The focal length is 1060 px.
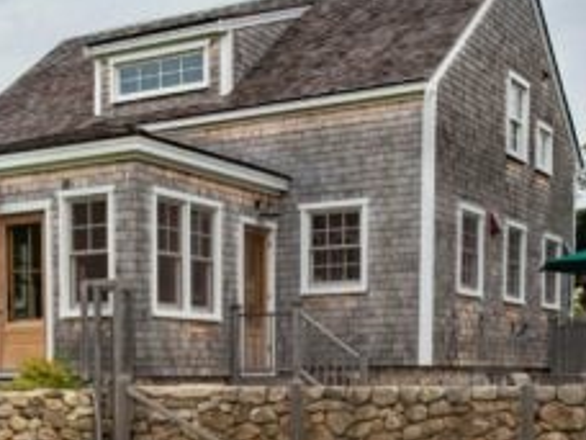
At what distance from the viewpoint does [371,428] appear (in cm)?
1130

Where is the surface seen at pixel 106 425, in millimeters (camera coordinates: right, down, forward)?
(-2164, 2385, 12150)

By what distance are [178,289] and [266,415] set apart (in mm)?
2576

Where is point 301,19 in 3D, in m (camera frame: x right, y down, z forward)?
(0.13, -3.56, 19.00)

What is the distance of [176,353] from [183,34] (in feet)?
19.9

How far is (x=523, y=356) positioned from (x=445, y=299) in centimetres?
328

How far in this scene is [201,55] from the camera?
17.6 meters

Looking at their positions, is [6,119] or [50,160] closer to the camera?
[50,160]

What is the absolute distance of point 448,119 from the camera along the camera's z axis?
16234mm

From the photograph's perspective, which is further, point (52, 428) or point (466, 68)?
point (466, 68)

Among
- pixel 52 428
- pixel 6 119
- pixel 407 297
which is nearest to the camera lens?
pixel 52 428

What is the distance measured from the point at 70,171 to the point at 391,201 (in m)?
4.90

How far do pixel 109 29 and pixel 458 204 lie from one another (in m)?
9.44

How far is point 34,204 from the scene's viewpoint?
1343 cm

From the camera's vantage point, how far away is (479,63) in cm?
1741

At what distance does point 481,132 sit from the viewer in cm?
1759

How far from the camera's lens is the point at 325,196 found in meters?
16.0

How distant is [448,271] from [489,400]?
5490mm

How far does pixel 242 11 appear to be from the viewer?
65.6 feet

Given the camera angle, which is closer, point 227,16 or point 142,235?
point 142,235

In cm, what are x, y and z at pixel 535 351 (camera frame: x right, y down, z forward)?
(421, 230, 1935)

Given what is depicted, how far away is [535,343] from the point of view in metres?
19.4

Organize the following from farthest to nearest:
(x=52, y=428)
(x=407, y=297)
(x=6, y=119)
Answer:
1. (x=6, y=119)
2. (x=407, y=297)
3. (x=52, y=428)
